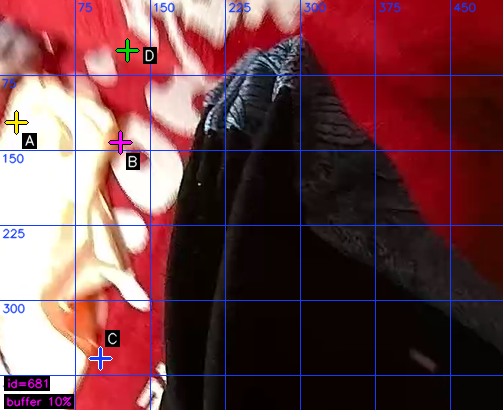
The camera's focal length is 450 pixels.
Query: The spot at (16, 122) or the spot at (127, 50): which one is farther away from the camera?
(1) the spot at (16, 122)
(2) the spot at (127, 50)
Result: 1
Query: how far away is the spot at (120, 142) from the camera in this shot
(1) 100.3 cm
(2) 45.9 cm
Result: 2
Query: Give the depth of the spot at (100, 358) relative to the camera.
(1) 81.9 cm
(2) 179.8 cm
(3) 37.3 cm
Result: 3
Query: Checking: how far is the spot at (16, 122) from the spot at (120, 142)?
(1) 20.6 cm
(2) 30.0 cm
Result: 2
